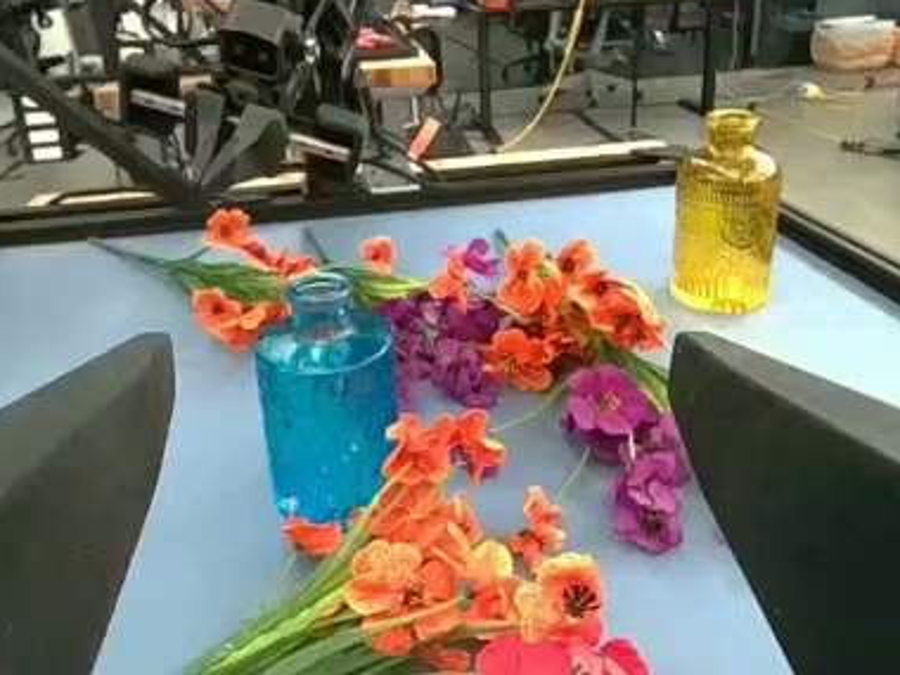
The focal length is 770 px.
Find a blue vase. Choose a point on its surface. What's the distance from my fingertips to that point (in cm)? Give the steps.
Where the fingertips would meet: pixel (444, 373), depth ≈ 10.9 cm
Blue vase: pixel (320, 351), depth ≈ 32.7 cm
Ahead = object depth − fingertip depth = 32.7 − 10.9 = 21.8 cm
Right of the fingertips ≈ -3.1 cm
Down from the fingertips ≈ 2.8 cm
Straight-line distance = √(ahead² + right² + down²) = √(21.8² + (-3.1)² + 2.8²) = 22.2 cm
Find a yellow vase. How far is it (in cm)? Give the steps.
Pixel: (733, 176)
Opposite edges: (722, 312), (733, 111)
Apparent span = √((733 − 722)² + (312 − 111)²) = 201 px
Physical span ≈ 13.3 cm
Distance from the camera = focal length × physical span ÷ apparent span = 770 × 13.3 ÷ 201 = 51.0 cm
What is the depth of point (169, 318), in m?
0.570
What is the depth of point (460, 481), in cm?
37.2
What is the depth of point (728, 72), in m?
5.285
